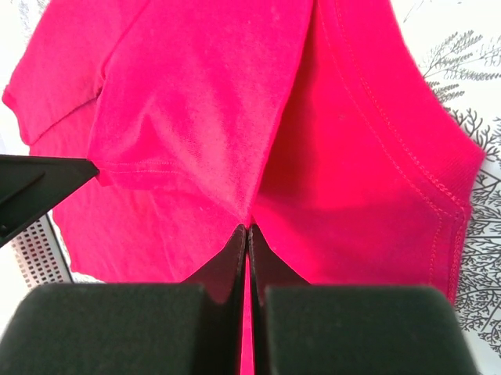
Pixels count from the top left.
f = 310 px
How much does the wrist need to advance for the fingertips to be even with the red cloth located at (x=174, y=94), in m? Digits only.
0.095
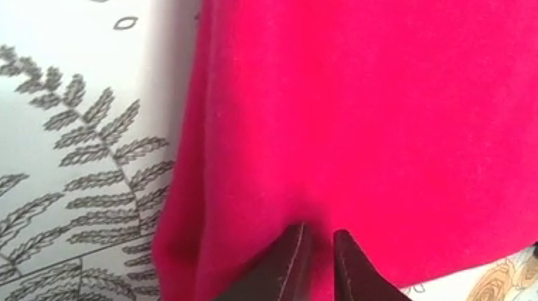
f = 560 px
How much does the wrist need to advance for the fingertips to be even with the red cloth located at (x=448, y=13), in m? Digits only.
0.053
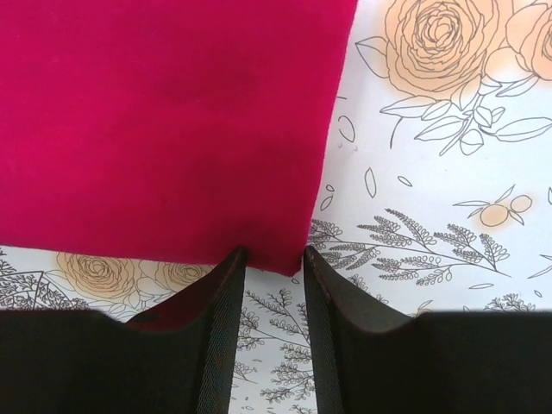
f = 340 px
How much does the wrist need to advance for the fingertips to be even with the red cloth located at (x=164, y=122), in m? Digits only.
0.022
